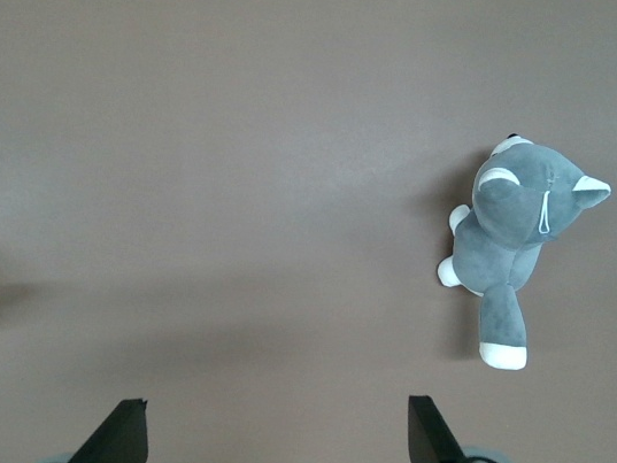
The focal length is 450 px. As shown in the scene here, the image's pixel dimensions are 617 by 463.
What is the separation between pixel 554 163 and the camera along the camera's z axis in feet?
1.544

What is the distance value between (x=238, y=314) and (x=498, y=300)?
33.5 cm

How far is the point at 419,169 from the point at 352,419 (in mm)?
363

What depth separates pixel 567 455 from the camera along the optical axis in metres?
0.634

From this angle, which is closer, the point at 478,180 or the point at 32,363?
the point at 478,180

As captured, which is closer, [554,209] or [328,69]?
[554,209]

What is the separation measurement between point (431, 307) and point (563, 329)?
0.638ft

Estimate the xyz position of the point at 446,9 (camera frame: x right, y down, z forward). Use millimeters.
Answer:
(185, -297, 600)

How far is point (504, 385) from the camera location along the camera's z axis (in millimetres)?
627

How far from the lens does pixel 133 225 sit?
598 mm

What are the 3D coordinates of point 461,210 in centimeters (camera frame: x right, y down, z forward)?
(20.5, -2.7, 59.6)

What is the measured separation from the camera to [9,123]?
0.587 metres

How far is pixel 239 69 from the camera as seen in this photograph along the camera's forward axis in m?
0.594

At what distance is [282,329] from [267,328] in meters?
0.021

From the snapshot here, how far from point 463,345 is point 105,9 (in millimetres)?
664

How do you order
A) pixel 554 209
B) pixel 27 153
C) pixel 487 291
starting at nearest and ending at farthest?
pixel 554 209 < pixel 487 291 < pixel 27 153

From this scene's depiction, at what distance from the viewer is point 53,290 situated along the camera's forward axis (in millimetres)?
599

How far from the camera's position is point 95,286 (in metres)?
0.601

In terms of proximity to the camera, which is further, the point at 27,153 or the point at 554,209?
the point at 27,153

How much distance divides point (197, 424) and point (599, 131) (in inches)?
27.26

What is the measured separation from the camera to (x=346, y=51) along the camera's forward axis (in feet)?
1.962

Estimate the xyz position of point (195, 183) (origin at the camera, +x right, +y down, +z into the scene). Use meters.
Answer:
(-0.151, -0.065, 0.599)

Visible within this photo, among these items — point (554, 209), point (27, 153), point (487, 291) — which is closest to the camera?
point (554, 209)
